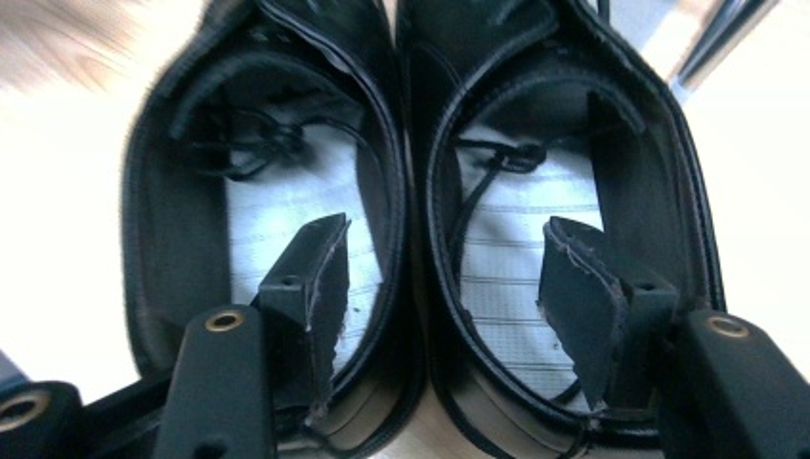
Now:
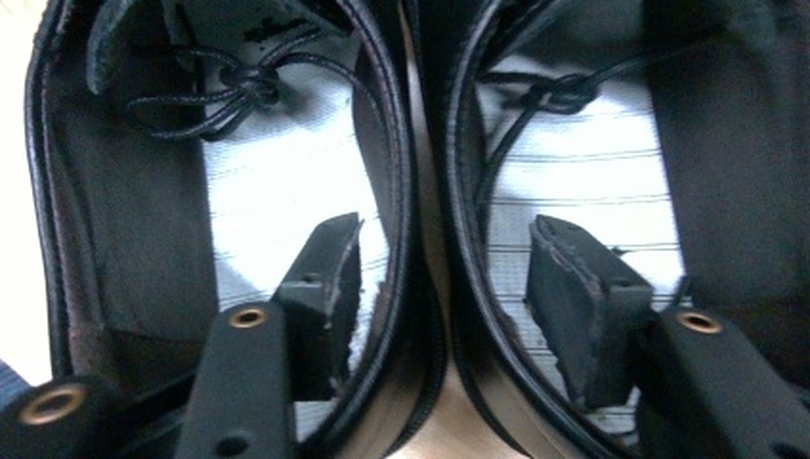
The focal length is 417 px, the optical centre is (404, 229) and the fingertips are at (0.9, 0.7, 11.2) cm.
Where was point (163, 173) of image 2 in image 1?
[200, 204]
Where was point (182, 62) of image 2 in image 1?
[215, 118]
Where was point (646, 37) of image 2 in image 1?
[586, 119]
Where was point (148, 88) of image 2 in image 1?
[198, 136]
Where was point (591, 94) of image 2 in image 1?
[540, 159]
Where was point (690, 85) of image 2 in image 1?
[617, 154]
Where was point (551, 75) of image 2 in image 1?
[511, 144]
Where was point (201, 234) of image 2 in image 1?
[223, 256]
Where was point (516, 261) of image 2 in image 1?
[484, 290]
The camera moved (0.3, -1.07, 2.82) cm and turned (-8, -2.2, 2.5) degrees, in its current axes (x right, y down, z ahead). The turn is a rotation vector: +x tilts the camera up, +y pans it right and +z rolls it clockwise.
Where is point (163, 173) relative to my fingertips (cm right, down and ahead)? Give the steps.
Match in image 1: (200, 204)
Lens distortion: small
Corrected for the turn = (200, 204) rotated by (8, 2.2, -2.5) degrees = (214, 154)
Shift in x = 214 - 163 = 51 px
Pixels from centre = 214 - 404 = -190 px
Depth = (focal length * move right - pixels from centre * move ahead) / shift = (417 * 0.3 - (-190) * 2.82) / 51 = (125.1 - (-535.8)) / 51 = 660.9 / 51 = 13.0 cm
Right of the camera = (x - centre x) * depth / focal length = (163 - 404) * 13.0 / 417 = -7.5 cm
Down from the camera = (y - centre y) * depth / focal length = (173 - 229) * 13.0 / 417 = -1.7 cm
Offset = (right, down, depth) - fingertips = (-7.5, -1.7, 13.0) - (0.9, 0.7, 11.2) = (-8.4, -2.4, 1.8) cm
Between the fingers? no
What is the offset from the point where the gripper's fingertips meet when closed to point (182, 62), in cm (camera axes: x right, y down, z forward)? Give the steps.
Match in image 1: (215, 118)
Lens distortion: small
Corrected for the turn = (215, 118) rotated by (8, 2.2, -2.5) degrees = (220, 64)
Shift in x = 220 - 182 = 38 px
Pixels from centre = 220 - 404 = -184 px
Depth = (focal length * move right - pixels from centre * move ahead) / shift = (417 * 0.3 - (-184) * 2.82) / 38 = (125.1 - (-518.88)) / 38 = 643.98 / 38 = 16.9 cm
Right of the camera = (x - centre x) * depth / focal length = (182 - 404) * 16.9 / 417 = -9.0 cm
Down from the camera = (y - centre y) * depth / focal length = (62 - 229) * 16.9 / 417 = -6.8 cm
Offset = (right, down, depth) - fingertips = (-9.0, -6.8, 16.9) - (0.9, 0.7, 11.2) = (-9.9, -7.5, 5.7) cm
Between the fingers? no
